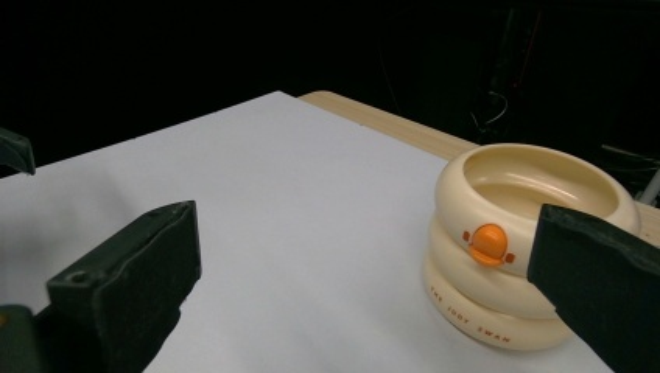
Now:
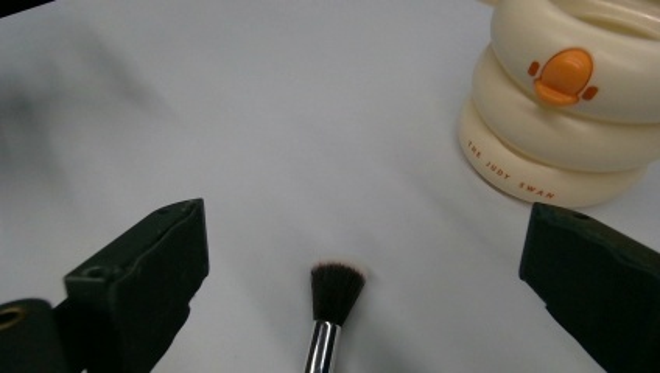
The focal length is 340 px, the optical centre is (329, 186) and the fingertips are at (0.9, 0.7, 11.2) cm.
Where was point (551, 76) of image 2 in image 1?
[479, 244]
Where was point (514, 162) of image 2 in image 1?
[470, 308]
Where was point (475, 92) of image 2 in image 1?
[431, 247]
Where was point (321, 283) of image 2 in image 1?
out of view
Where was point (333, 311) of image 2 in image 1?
out of view
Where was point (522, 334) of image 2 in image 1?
out of view
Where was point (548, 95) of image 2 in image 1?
[480, 258]
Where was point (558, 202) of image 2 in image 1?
[513, 346]
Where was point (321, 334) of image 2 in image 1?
out of view
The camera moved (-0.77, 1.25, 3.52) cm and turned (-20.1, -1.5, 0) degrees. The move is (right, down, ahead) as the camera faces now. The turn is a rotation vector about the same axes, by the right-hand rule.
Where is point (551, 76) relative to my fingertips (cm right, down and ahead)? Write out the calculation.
Same point in image 1: (479, 244)
Lens distortion: small
Corrected for the turn = (479, 244) rotated by (20.1, 1.5, 0) degrees = (490, 123)
Parallax in x = 490 - 551 = -61 px
Pixels from centre = 490 - 329 = 161 px
Depth = (focal length * move right - pixels from centre * move ahead) / parallax = (340 * (-0.77) - 161 * 3.52) / (-61) = (-261.8 - 566.72) / (-61) = -828.52 / (-61) = 13.6 cm
Right of the camera = (x - centre x) * depth / focal length = (551 - 329) * 13.6 / 340 = 8.9 cm
Down from the camera = (y - centre y) * depth / focal length = (76 - 186) * 13.6 / 340 = -4.4 cm
Offset = (right, down, depth) - fingertips = (8.9, -4.4, 13.6) - (0.9, 0.7, 11.2) = (8.0, -5.1, 2.4) cm
Between the fingers? no
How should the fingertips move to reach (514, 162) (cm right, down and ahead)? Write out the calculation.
Same point in image 1: (470, 308)
Lens distortion: small
Corrected for the turn = (470, 308) rotated by (20.1, 1.5, 0) degrees = (472, 184)
Parallax in x = 472 - 514 = -42 px
Pixels from centre = 472 - 329 = 143 px
Depth = (focal length * move right - pixels from centre * move ahead) / parallax = (340 * (-0.77) - 143 * 3.52) / (-42) = (-261.8 - 503.36) / (-42) = -765.16 / (-42) = 18.2 cm
Right of the camera = (x - centre x) * depth / focal length = (514 - 329) * 18.2 / 340 = 9.9 cm
Down from the camera = (y - centre y) * depth / focal length = (162 - 186) * 18.2 / 340 = -1.3 cm
Offset = (right, down, depth) - fingertips = (9.9, -1.3, 18.2) - (0.9, 0.7, 11.2) = (9.0, -2.0, 7.0) cm
Between the fingers? no
